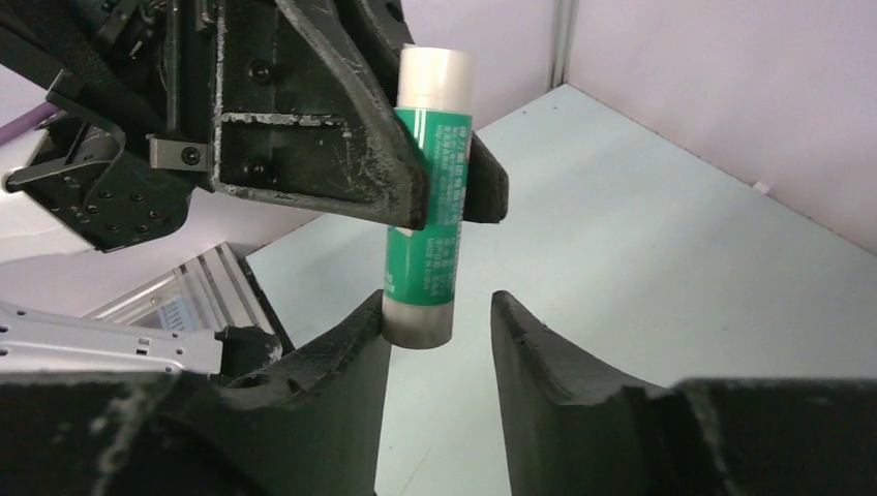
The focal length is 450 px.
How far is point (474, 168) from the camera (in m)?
0.114
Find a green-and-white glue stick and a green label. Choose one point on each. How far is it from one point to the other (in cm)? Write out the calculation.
Green-and-white glue stick: pixel (436, 69), depth ~ 9.8 cm
Green label: pixel (421, 250), depth ~ 10.5 cm
Gap in the image plane ~ 4.0 cm
Depth gap = 10.5 - 9.8 = 0.7 cm
Total distance = sqrt(gap in the image plane**2 + depth gap**2) = sqrt(4.0**2 + 0.7**2) = 4.1 cm
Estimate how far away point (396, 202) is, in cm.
9.9
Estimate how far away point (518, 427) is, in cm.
9.5
